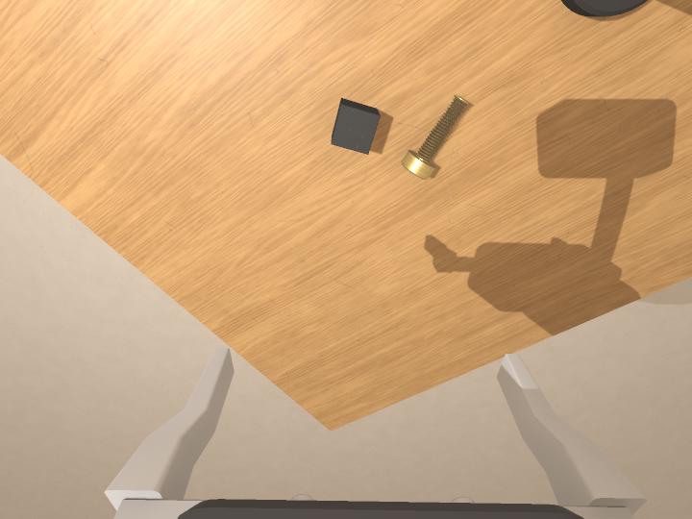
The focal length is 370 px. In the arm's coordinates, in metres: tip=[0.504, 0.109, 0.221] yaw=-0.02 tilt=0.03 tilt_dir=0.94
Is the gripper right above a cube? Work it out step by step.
Cube: pixel (355, 126)
Where the gripper would land: (349, 154)
Gap right in the image ~ 0.002 m
Gap up in the image ~ 0.033 m
Image right, in the arm's axes = (cos(yaw), sin(yaw)) = (cos(-0.02), sin(-0.02)) = (1.000, -0.020)
Image up, in the arm's axes = (-sin(yaw), cos(yaw)) = (0.020, 1.000)
Move = gap right * image right + gap up * image up = 0.002 * (1.000, -0.020) + 0.033 * (0.020, 1.000) = (0.003, 0.033) m
New position = tip + move = (0.504, 0.109) + (0.003, 0.033) = (0.507, 0.142) m
Length of the move = sqrt(0.003**2 + 0.033**2) = 0.033 m
Lined up (within 0.02 m)? 0.033 >= 0.02, so no
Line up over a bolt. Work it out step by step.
Bolt: pixel (433, 141)
Where the gripper would land: (349, 154)
Gap right in the image ~ 0.074 m
Gap up in the image ~ 0.019 m
Image right, in the arm's axes = (cos(yaw), sin(yaw)) = (cos(-0.02), sin(-0.02)) = (1.000, -0.020)
Image up, in the arm's axes = (-sin(yaw), cos(yaw)) = (0.020, 1.000)
Move = gap right * image right + gap up * image up = 0.074 * (1.000, -0.020) + 0.019 * (0.020, 1.000) = (0.074, 0.018) m
New position = tip + move = (0.504, 0.109) + (0.074, 0.018) = (0.578, 0.127) m
Length of the move = sqrt(0.074**2 + 0.018**2) = 0.076 m
Already lined up (within 0.02 m)? 0.076 >= 0.02, so no
